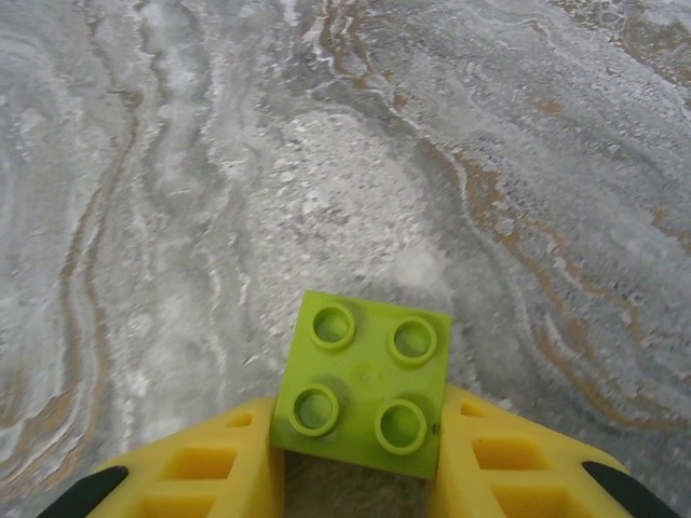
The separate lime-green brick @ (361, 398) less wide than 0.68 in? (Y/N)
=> N.
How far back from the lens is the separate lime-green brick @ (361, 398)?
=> Around 8.0 cm.
